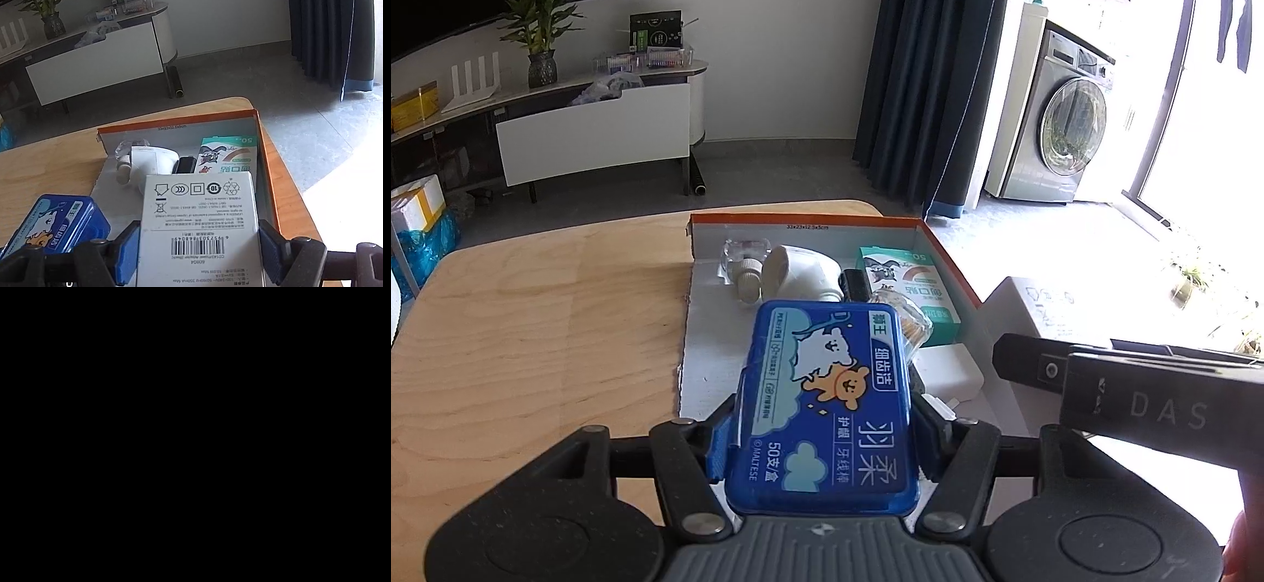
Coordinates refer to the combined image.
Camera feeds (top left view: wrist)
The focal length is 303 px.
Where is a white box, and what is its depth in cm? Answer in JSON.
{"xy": [202, 236], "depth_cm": 11.5}
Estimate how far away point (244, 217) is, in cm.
11.9
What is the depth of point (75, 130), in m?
1.352
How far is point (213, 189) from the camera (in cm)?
12.8
